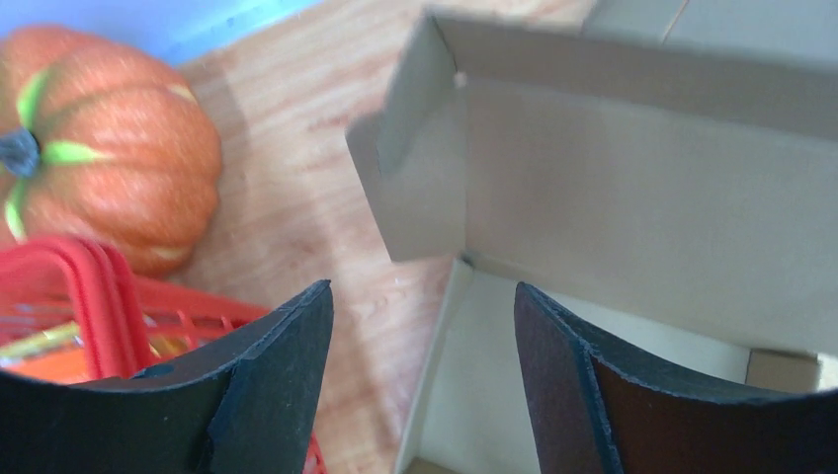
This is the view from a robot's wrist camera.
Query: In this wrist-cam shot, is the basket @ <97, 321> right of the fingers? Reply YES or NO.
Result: NO
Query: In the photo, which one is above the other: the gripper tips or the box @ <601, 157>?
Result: The box @ <601, 157> appears above the gripper tips in the photo.
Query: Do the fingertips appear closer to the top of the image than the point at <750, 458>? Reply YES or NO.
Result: YES.
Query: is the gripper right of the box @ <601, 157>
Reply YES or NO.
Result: NO
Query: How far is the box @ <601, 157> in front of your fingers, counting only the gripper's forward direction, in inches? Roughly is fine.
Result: 3 in more.
